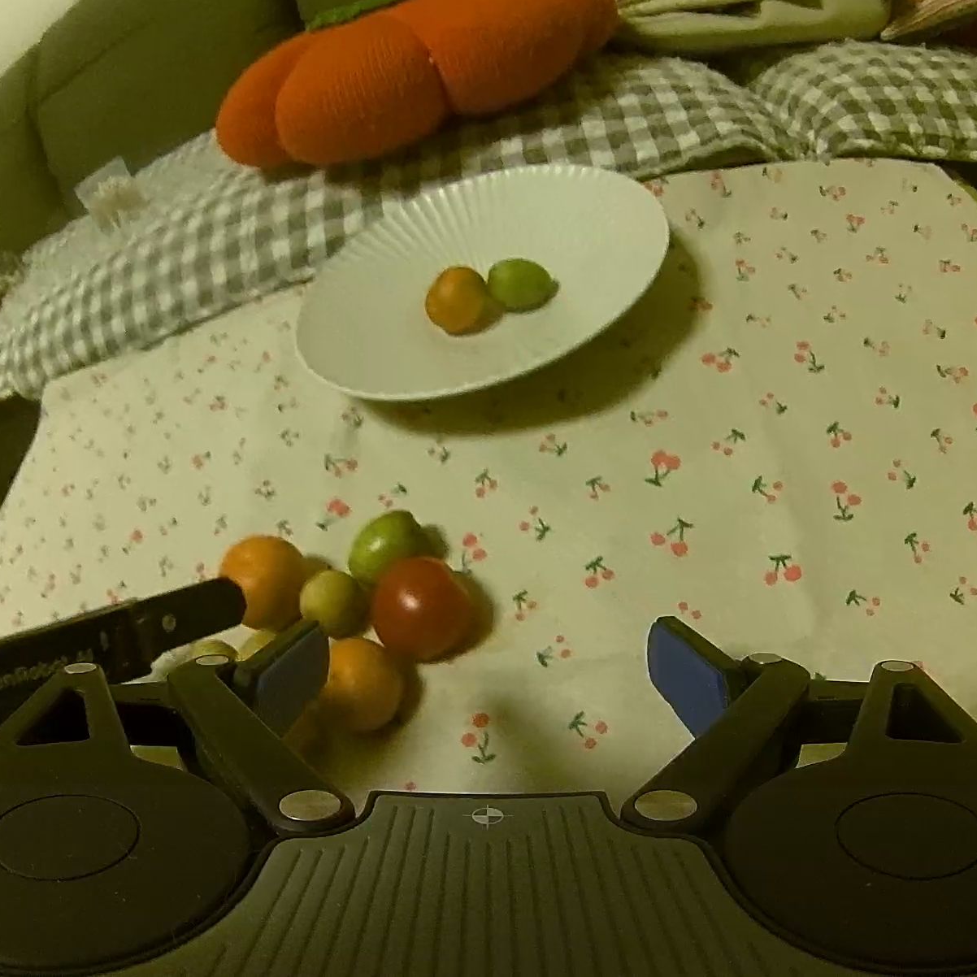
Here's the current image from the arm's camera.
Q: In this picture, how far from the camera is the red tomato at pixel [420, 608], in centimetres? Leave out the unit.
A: 21.2
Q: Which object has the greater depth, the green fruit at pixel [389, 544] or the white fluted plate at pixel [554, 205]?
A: white fluted plate
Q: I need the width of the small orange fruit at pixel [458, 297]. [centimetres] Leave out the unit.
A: 3.6
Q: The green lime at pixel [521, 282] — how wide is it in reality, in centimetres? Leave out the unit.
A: 3.4
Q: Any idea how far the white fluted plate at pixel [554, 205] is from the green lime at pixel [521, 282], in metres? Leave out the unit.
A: 0.076
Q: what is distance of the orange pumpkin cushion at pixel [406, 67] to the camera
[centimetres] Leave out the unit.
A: 34.2
